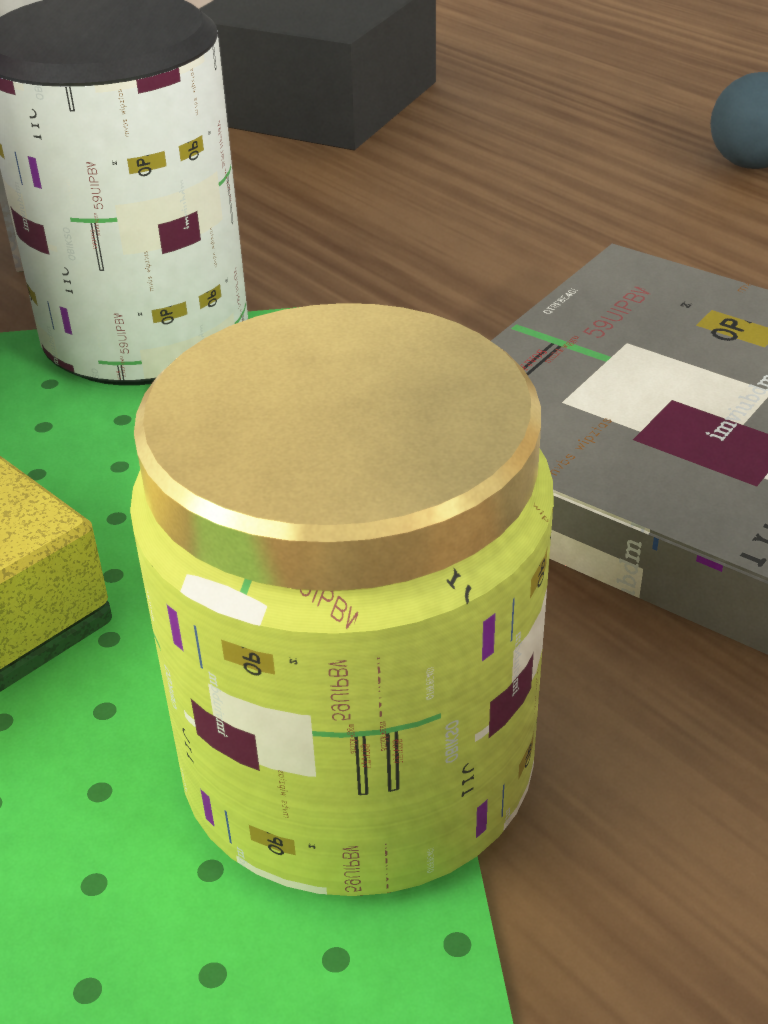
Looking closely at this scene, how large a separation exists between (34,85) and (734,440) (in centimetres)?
22.5

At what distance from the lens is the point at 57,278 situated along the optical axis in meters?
0.410

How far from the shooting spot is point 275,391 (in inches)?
9.60

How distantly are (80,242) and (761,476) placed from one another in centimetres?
21.6

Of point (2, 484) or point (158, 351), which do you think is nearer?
point (2, 484)

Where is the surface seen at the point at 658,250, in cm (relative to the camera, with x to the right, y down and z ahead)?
(10.8, -10.3, 50.3)

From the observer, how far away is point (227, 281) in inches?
16.93

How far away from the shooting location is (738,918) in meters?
0.273

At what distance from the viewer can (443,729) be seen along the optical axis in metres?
0.244

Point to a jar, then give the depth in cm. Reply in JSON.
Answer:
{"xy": [347, 589], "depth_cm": 21.9}

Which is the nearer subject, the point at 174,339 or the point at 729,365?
the point at 729,365

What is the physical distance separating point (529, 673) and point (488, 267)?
0.879 ft

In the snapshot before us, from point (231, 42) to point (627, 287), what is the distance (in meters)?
0.252

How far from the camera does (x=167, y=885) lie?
0.922 ft

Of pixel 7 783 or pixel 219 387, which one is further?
pixel 7 783

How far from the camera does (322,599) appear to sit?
222mm

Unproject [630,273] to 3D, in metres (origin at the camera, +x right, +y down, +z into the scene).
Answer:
(0.085, -0.082, 0.438)

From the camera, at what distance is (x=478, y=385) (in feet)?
0.800
